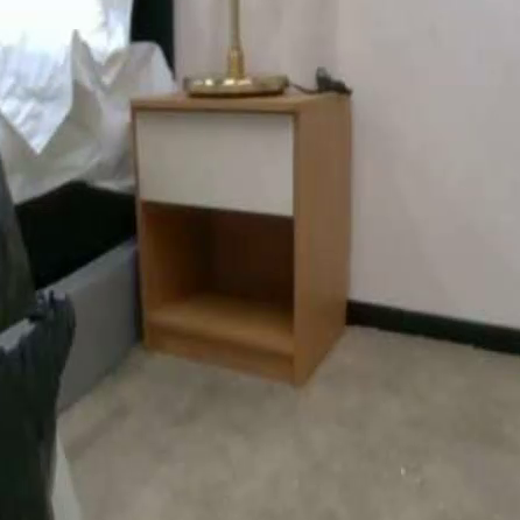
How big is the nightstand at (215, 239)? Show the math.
Actual size ≈ 48.9 cm
Opposite edges: (139, 239), (349, 239)
Apparent size = 349 - 139 = 210 px
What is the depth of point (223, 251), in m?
1.547
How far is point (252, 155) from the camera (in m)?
1.117
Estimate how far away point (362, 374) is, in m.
1.235
